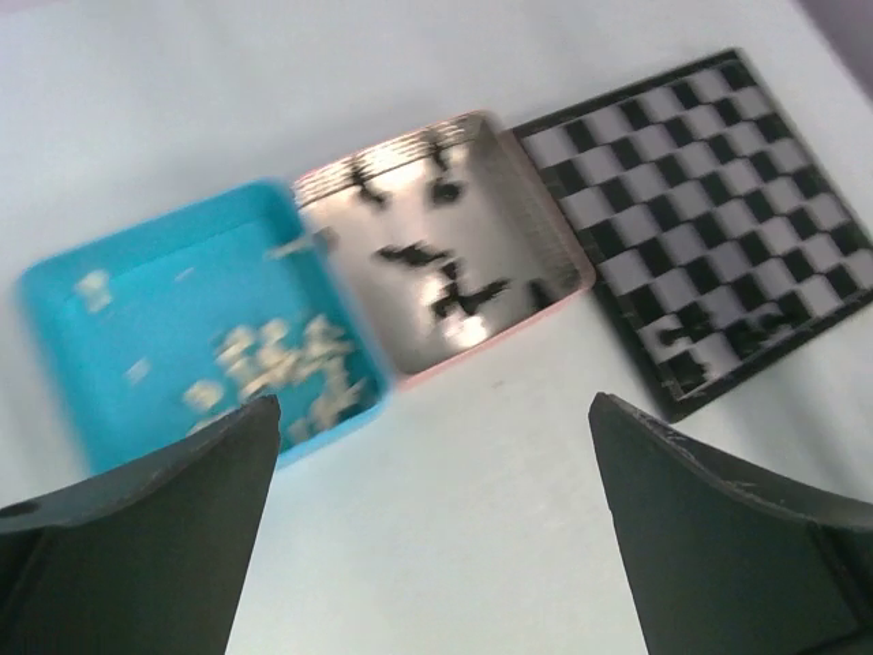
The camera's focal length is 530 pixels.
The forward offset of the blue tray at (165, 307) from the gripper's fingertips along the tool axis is 18.3 cm.
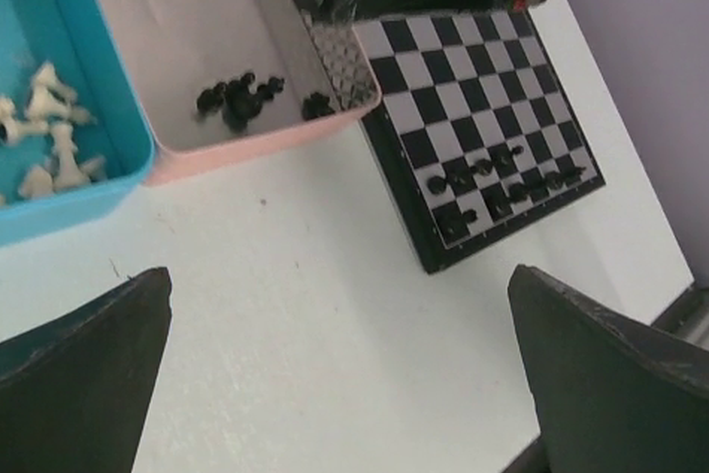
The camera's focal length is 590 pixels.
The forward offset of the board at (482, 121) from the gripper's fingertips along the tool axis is 30.2 cm.
